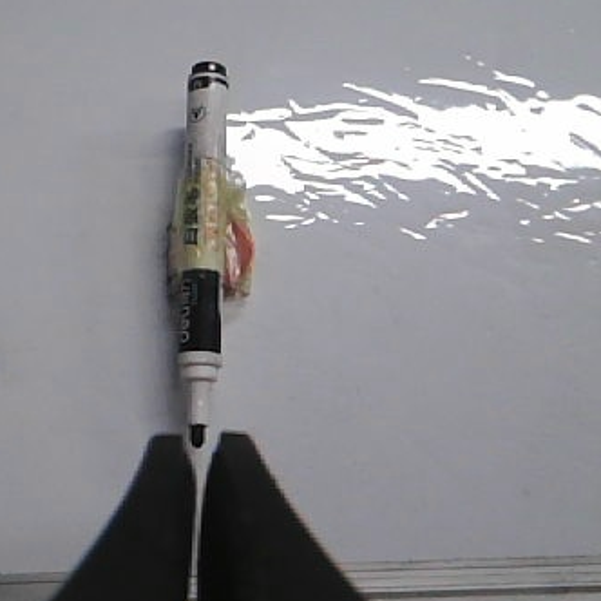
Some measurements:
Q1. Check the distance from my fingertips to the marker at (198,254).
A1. About 184 millimetres straight-line.

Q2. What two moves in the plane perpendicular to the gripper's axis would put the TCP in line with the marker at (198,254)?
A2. It's 3 millimetres right and 36 millimetres down in the gripper's frame.

